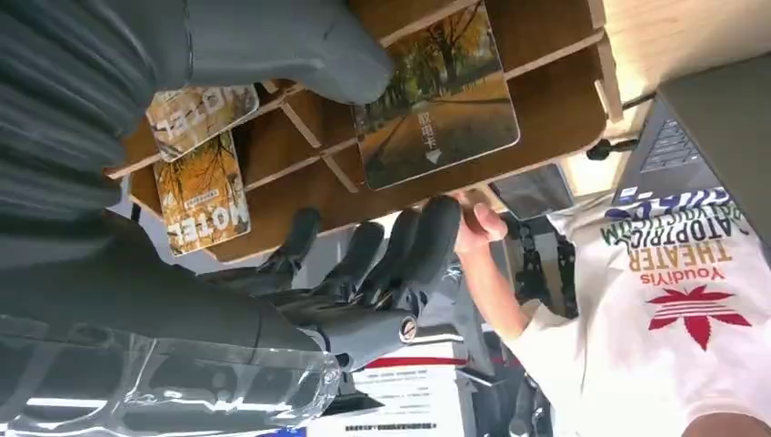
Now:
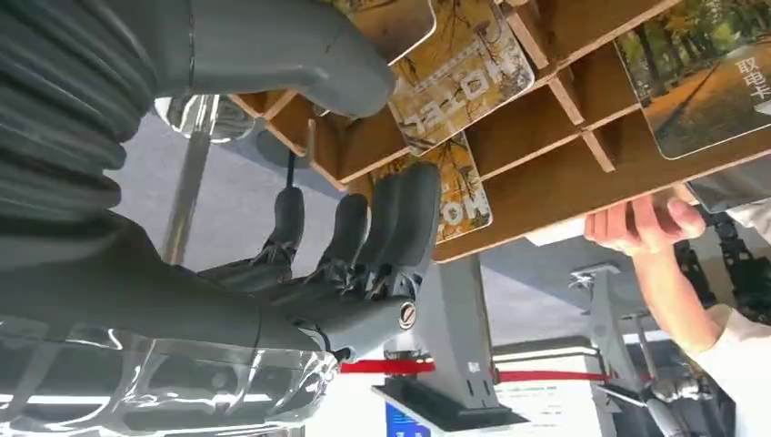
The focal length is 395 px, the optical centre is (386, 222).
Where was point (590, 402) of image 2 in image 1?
[453, 384]
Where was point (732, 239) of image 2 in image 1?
[566, 244]
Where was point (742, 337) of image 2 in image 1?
[543, 326]
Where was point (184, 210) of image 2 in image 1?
out of view
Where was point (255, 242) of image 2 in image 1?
hidden
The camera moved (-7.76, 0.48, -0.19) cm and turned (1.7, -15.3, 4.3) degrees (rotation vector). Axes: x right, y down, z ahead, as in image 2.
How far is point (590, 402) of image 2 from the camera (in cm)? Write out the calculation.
Same point in image 1: (453, 384)
Lens distortion: small
Without the rotation = (453, 384) rotated by (-1.7, 15.3, -4.3) degrees = (586, 403)
Shift in x = 586 - 590 = -4 px, too small to triangulate
Estimated depth ~ 513.2 cm
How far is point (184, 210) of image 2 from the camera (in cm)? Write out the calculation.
Same point in image 1: out of view, so can't triangulate
Estimated depth ~ 116.1 cm
